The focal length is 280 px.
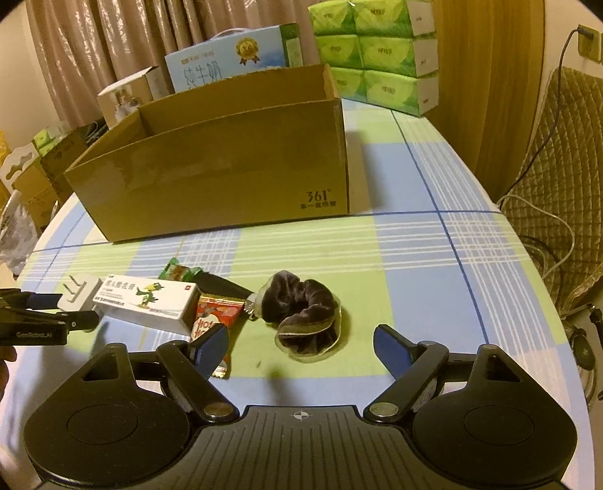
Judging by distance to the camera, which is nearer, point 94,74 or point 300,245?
point 300,245

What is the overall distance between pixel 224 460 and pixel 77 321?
25.5 centimetres

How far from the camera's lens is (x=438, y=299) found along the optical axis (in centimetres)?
21.5

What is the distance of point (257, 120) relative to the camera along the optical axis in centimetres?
21.6

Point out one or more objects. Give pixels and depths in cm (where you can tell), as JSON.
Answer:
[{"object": "velvety dark cloth scrunchie", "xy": [302, 314], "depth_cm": 18.8}, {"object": "glossy foil snack packet", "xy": [212, 320]}, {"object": "table", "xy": [433, 264], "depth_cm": 24.0}]

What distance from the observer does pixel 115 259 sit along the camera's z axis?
31.5 centimetres

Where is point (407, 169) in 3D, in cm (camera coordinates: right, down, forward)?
(14.4, -12.2, 34.6)

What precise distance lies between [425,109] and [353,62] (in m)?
0.180

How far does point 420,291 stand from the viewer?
22.3 cm

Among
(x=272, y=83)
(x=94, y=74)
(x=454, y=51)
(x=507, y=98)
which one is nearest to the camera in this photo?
(x=272, y=83)

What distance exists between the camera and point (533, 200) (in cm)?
56.1

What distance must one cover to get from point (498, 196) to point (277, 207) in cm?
86.3

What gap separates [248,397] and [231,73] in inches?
21.87

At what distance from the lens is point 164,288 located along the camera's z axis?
0.762ft

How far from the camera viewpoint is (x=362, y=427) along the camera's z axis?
0.052m

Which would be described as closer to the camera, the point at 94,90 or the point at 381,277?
the point at 381,277

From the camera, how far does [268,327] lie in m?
0.223

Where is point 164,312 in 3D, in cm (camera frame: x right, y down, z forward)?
(-11.3, 4.2, 21.4)
